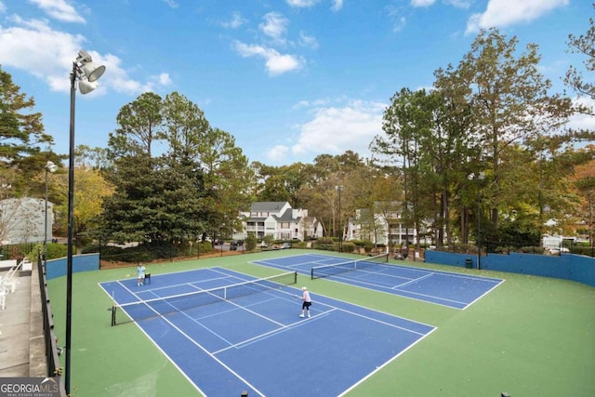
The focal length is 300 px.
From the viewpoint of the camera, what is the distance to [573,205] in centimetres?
2238

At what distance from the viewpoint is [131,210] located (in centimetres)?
2514

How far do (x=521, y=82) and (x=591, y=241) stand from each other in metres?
16.9

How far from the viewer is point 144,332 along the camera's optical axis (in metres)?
10.4

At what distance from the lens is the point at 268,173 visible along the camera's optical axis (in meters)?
71.9

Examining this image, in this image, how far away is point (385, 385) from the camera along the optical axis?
7.18 meters

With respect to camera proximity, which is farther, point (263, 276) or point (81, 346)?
point (263, 276)

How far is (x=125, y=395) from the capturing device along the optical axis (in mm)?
6719

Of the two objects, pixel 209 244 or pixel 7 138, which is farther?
pixel 209 244

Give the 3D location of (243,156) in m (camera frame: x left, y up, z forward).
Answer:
(5.82, 4.48, 31.84)

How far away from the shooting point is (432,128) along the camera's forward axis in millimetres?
27516

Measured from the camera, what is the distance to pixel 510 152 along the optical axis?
80.5ft

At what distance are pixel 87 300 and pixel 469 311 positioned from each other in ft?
56.9

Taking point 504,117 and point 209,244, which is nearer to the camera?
point 504,117

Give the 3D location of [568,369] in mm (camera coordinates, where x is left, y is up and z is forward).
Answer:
(-7216, -4555, 7922)

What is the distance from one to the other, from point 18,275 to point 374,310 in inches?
726

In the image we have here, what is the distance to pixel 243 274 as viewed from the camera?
20984 millimetres

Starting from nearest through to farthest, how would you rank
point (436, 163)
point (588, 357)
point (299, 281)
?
point (588, 357) → point (299, 281) → point (436, 163)

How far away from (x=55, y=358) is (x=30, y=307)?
26.2 feet

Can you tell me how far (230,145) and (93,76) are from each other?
2659 centimetres

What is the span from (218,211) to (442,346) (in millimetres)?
25422

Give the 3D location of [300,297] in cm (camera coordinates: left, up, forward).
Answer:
(-16, -486, 1454)

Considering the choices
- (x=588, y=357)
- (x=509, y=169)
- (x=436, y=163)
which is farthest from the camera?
(x=436, y=163)
